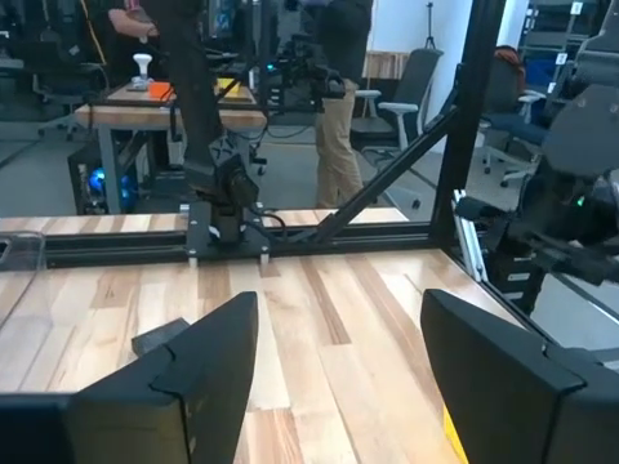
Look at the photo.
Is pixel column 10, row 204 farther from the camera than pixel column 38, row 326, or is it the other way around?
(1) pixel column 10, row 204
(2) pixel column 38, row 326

(1)

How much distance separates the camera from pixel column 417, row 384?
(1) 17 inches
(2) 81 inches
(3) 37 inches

(1)

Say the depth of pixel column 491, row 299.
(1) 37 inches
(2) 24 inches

(2)

